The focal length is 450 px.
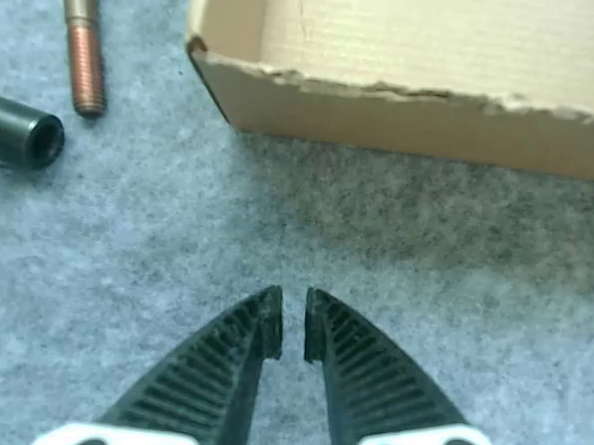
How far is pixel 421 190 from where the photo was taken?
0.143 meters

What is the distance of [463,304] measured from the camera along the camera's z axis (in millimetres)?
137

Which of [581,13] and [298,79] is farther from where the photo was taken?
[581,13]

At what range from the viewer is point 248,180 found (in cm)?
14.5

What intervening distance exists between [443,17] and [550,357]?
0.115m

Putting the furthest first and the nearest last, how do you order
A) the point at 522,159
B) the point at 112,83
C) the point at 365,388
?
the point at 112,83
the point at 522,159
the point at 365,388

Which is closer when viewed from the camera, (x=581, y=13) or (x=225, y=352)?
(x=225, y=352)

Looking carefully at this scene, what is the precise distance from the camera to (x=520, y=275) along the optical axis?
13.8 centimetres

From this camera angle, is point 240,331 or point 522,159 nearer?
point 240,331

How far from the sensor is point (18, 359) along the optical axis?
0.452ft

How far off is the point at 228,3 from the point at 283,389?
108mm

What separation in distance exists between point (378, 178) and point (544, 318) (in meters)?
0.066

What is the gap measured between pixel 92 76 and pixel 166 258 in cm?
6.3

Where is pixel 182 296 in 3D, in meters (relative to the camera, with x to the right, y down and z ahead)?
(-0.035, 0.023, 0.139)

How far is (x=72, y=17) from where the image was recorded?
14.7 cm

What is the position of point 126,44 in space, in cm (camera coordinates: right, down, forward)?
(-5.7, -6.0, 15.3)

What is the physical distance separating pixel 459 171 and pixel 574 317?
5.6 centimetres

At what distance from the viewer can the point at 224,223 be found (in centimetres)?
14.3

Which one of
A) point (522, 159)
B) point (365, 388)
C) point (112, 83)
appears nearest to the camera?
point (365, 388)

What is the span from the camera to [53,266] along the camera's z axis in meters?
0.142

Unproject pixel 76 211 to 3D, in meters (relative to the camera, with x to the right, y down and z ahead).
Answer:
(-0.069, -0.003, 0.145)

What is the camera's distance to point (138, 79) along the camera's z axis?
0.151 meters

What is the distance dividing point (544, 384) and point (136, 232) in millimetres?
133
